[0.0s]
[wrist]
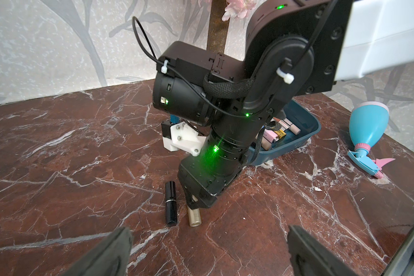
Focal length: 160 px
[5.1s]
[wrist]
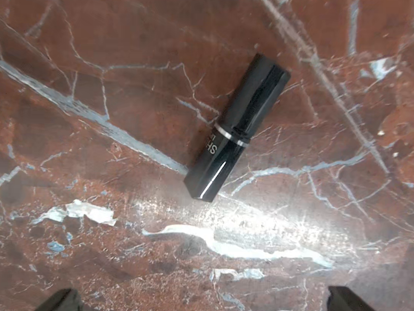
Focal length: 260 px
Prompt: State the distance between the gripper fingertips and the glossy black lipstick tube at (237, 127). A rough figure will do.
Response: about 3 in

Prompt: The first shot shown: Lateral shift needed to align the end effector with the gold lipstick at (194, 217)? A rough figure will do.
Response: left: 1 in

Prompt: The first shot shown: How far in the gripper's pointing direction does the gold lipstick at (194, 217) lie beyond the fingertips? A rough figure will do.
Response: about 5 in

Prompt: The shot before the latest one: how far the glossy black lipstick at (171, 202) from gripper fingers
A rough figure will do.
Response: about 8 in

